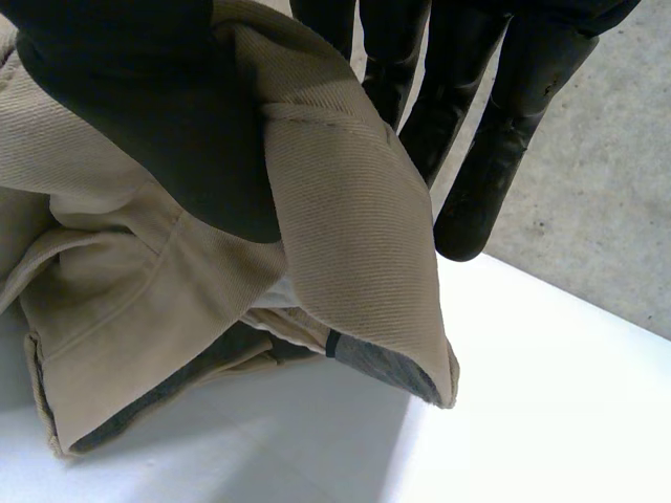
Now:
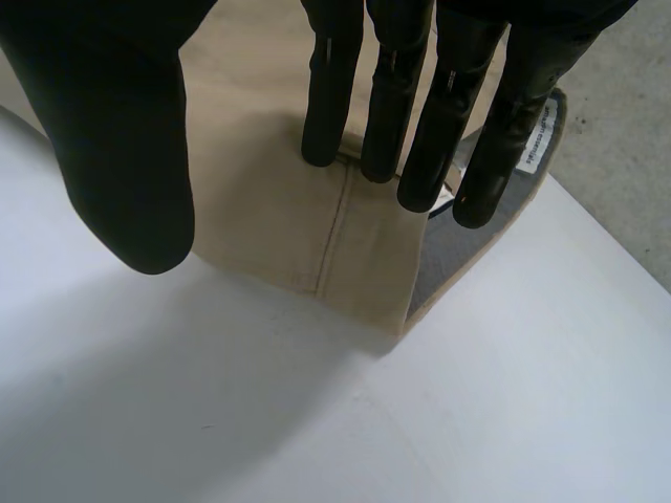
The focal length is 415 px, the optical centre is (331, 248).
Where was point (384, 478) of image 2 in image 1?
out of view
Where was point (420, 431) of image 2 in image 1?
out of view
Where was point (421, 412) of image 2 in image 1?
out of view
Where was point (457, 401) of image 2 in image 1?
out of view
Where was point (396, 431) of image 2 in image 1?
out of view
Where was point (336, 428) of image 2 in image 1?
out of view
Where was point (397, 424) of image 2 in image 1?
out of view
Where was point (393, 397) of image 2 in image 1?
out of view
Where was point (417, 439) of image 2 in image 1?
out of view
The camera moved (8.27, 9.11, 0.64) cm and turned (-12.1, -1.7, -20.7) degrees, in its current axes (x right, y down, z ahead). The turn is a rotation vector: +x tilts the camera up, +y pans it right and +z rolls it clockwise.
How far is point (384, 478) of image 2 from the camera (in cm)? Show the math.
In image 1: out of view, so can't triangulate
Estimated depth ≈ 27.1 cm
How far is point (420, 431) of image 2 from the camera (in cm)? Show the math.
In image 1: out of view, so can't triangulate
Estimated depth ≈ 30.6 cm
